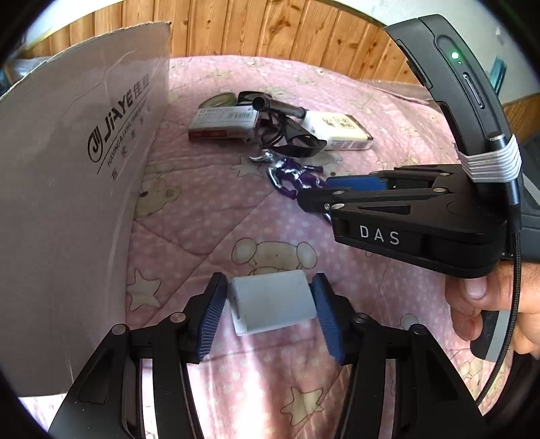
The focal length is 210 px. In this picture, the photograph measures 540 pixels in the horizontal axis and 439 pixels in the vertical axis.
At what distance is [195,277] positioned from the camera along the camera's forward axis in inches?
4.81

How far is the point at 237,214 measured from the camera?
0.15m

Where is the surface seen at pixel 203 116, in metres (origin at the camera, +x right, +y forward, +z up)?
(-0.066, 0.188, 0.111)

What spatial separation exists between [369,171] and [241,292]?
20.2 centimetres

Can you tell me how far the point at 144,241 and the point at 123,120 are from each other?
8.4 centimetres

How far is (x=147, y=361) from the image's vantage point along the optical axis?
8.6 cm

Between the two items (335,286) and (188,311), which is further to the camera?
(335,286)

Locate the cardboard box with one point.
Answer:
(77, 189)

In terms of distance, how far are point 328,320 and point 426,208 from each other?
0.205 feet

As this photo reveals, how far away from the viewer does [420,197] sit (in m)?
0.08

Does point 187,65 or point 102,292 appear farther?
point 187,65

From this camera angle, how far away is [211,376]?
0.297 ft

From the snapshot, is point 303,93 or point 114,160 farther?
point 303,93

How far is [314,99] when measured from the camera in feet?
1.00

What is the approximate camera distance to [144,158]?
0.503ft

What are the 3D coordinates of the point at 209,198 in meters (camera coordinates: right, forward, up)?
(-0.044, 0.156, 0.019)

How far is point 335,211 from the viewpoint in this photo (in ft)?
0.30

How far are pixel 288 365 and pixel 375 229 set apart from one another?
90 mm
